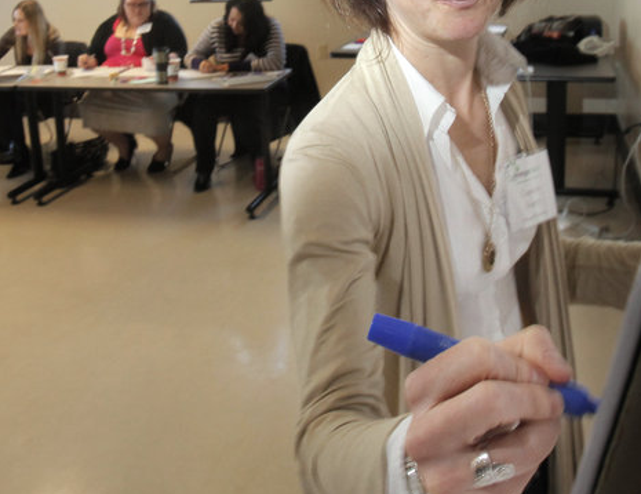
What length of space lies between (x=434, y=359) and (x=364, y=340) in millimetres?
281

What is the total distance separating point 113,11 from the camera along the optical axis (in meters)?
7.60

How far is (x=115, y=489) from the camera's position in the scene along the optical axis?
257cm

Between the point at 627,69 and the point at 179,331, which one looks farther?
the point at 627,69

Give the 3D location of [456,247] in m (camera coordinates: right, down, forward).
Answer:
(0.14, 0.00, 0.95)

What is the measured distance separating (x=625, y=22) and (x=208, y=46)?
267 cm

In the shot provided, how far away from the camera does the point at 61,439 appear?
2807mm

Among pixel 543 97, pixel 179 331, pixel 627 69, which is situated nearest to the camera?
pixel 179 331

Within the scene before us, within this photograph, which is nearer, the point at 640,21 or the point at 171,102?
the point at 640,21

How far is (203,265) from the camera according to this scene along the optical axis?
4.21 meters

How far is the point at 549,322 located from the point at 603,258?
0.50ft

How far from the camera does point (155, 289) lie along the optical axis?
155 inches

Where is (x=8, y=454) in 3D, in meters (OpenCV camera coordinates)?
(-0.97, 0.65, 2.73)

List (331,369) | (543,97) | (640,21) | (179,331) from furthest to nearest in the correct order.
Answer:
(543,97), (640,21), (179,331), (331,369)

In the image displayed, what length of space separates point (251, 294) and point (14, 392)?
115cm

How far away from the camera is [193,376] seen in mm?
3190

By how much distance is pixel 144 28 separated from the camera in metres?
5.78

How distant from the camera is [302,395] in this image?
742 millimetres

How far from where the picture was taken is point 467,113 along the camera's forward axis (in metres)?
1.02

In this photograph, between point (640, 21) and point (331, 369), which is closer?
point (331, 369)

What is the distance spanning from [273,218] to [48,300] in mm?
1496

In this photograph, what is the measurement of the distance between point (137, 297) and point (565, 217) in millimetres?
2211

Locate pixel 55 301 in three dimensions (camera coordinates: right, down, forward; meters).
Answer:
(-1.16, 0.24, 3.82)
